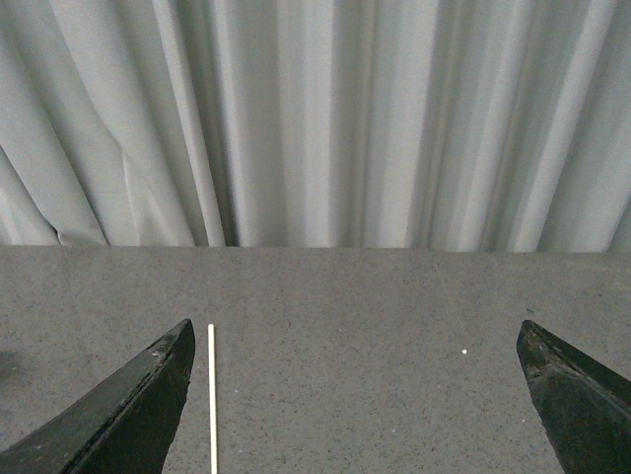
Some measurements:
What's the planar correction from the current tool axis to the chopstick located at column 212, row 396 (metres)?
Left by 0.120 metres, down by 0.286 metres
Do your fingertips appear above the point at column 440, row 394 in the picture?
Yes
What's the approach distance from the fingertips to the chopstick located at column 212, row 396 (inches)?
Around 8.1 inches
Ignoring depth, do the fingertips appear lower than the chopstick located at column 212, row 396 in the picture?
No
